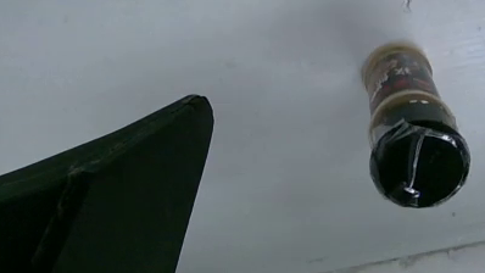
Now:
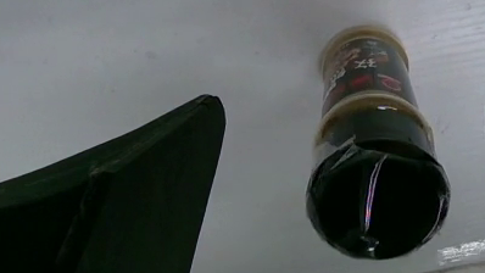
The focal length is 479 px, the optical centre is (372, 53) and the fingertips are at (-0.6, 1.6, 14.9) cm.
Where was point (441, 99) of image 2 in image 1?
[459, 100]
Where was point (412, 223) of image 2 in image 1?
[444, 179]
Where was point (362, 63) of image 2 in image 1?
[400, 71]
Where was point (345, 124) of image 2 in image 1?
[393, 113]
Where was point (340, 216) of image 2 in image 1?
[393, 175]
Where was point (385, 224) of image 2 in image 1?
[425, 180]
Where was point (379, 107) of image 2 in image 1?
[417, 100]
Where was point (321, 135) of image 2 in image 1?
[376, 120]
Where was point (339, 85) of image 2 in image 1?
[385, 87]
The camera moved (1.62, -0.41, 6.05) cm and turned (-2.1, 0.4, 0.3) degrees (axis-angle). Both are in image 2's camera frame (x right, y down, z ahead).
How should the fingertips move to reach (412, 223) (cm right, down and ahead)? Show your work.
Same point in image 1: (444, 179)
Lens distortion: small
With the camera's turn undone = (444, 179) rotated by (2.1, -0.4, -0.3) degrees = (441, 160)
Parallax in y = 160 - 223 = -63 px
Pixels from centre = 160 - 53 = 107 px
Depth = (focal length * move down - pixels from centre * move ahead) / parallax = (479 * (-0.41) - 107 * 6.05) / (-63) = (-196.39 - 647.35) / (-63) = -843.74 / (-63) = 13.4 cm
Right of the camera = (x - centre x) * depth / focal length = (412 - 372) * 13.4 / 479 = 1.1 cm
Down from the camera = (y - centre y) * depth / focal length = (223 - 53) * 13.4 / 479 = 4.8 cm
From the fingertips = (right, down, depth) - fingertips = (1.1, 4.8, 13.4) - (-0.6, 1.6, 14.9) = (1.7, 3.2, -1.5) cm
If I closed now, would that point be between the fingertips? maybe
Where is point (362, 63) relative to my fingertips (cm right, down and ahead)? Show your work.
Same point in image 1: (400, 71)
Lens distortion: small
With the camera's turn undone = (400, 71) rotated by (2.1, -0.4, -0.3) degrees = (397, 53)
Parallax in x = 397 - 362 = 35 px
Pixels from centre = 397 - 372 = 25 px
Depth = (focal length * move right - pixels from centre * move ahead) / parallax = (479 * 1.62 - 25 * 6.05) / 35 = (775.98 - 151.25) / 35 = 624.73 / 35 = 17.8 cm
Right of the camera = (x - centre x) * depth / focal length = (362 - 372) * 17.8 / 479 = -0.4 cm
Down from the camera = (y - centre y) * depth / focal length = (63 - 53) * 17.8 / 479 = 0.4 cm
From the fingertips = (right, down, depth) - fingertips = (-0.4, 0.4, 17.8) - (-0.6, 1.6, 14.9) = (0.2, -1.2, 2.9) cm
If I closed now, would that point be between the fingertips? no
